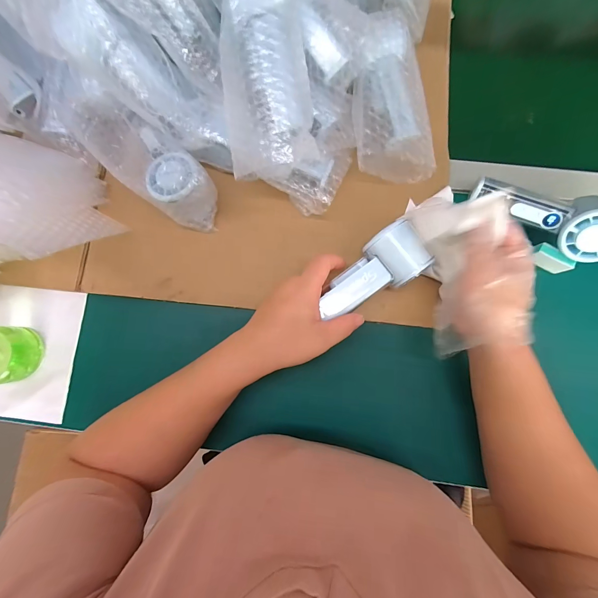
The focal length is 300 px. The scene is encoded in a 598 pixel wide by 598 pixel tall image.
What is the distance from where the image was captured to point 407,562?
190 mm

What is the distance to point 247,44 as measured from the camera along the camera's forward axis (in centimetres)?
26.5

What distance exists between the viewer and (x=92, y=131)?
0.33 metres

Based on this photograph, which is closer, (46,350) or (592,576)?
(592,576)

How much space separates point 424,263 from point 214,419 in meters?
0.28

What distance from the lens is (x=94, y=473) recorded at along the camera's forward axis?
10.90 inches

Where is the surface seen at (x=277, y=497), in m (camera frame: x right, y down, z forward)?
(-0.016, 0.143, 0.214)

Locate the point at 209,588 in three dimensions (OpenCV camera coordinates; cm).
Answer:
(-4.9, 16.0, 16.4)

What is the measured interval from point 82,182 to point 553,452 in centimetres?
56.0

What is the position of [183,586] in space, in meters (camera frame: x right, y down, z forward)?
(-0.064, 0.159, 0.165)

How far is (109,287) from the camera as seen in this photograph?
363 millimetres

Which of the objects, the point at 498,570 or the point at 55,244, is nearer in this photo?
the point at 498,570

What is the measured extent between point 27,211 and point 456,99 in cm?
141.7

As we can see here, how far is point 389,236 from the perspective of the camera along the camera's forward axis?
1.001 ft

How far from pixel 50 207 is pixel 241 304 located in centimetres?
22.0

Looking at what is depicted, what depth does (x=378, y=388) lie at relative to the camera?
0.39 meters

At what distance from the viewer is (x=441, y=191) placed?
365 mm

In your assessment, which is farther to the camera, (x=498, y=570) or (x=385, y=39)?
(x=385, y=39)

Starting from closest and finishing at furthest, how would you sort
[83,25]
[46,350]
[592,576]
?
[592,576], [83,25], [46,350]

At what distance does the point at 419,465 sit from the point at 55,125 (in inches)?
23.29

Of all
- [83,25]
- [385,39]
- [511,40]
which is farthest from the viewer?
[511,40]

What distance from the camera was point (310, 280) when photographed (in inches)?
11.57

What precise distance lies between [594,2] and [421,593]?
1414mm
